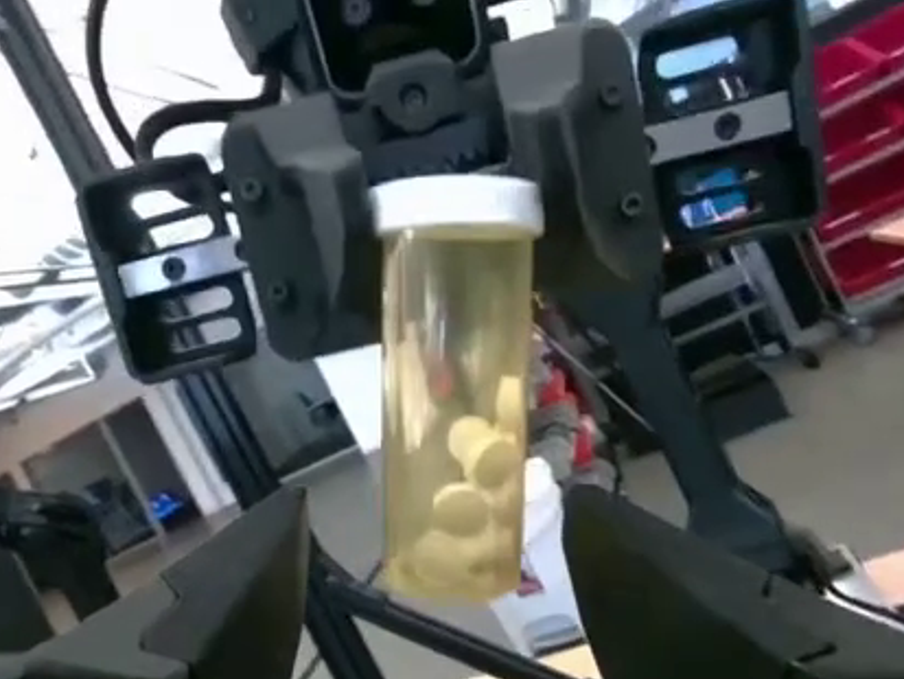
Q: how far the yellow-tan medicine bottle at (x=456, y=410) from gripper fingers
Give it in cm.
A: 1.7 cm
